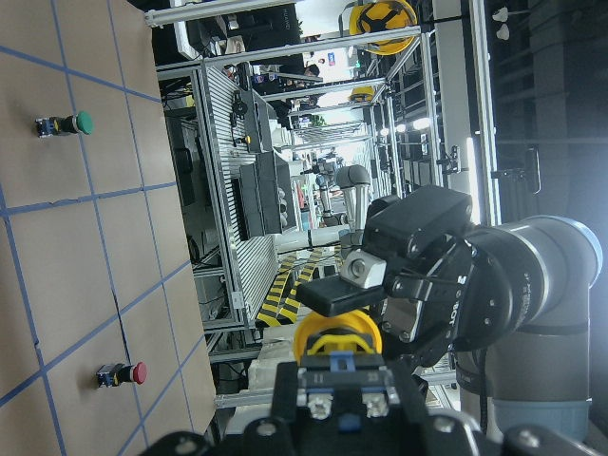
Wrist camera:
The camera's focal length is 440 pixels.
From where the camera sits, does the point at x=43, y=28 lie nearer than the point at x=328, y=373? Return JSON.
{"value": false}
From where the camera sits, does the point at x=197, y=344 lie nearer than the point at x=541, y=326? Return JSON.
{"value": false}
From where the camera sits, does the point at x=192, y=285 lie nearer than the point at x=34, y=70? Return JSON.
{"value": false}
distance from camera to the point at x=106, y=237? (Unit: millimeters) Return JSON.
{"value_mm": 883}
How far is the point at x=328, y=373 located from the point at x=43, y=28? (Unit: millimeters) Return JSON.
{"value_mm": 869}
